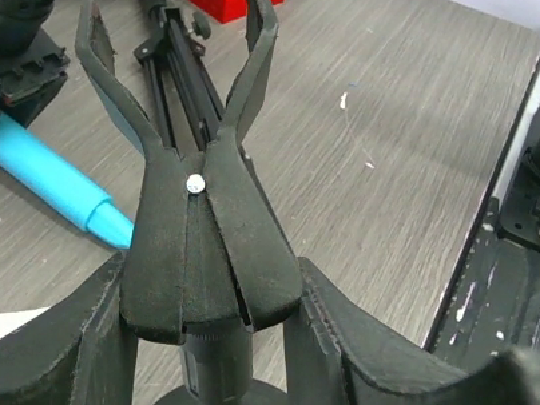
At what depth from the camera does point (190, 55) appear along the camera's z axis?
0.483 m

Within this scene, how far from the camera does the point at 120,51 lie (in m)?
0.566

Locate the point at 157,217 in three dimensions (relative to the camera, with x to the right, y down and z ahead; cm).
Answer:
(-2.4, 0.3, 11.9)

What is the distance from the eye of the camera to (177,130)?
495mm

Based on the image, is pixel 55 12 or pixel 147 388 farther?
pixel 55 12

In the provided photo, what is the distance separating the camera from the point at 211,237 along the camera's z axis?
0.117m

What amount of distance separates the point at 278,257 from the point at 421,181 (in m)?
0.416

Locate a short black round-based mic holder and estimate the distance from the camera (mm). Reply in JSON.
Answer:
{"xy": [199, 206], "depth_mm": 120}

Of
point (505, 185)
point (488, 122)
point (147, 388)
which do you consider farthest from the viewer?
point (488, 122)

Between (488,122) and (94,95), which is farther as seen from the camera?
(488,122)

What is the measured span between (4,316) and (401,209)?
0.311m

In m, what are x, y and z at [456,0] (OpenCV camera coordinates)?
(0.237, -0.259, 0.761)

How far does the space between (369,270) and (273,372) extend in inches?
4.50

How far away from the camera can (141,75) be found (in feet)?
1.788

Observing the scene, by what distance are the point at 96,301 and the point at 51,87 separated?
1.136 ft

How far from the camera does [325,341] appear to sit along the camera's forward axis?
0.088m

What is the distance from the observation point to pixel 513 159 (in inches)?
21.65

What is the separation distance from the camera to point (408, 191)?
497mm
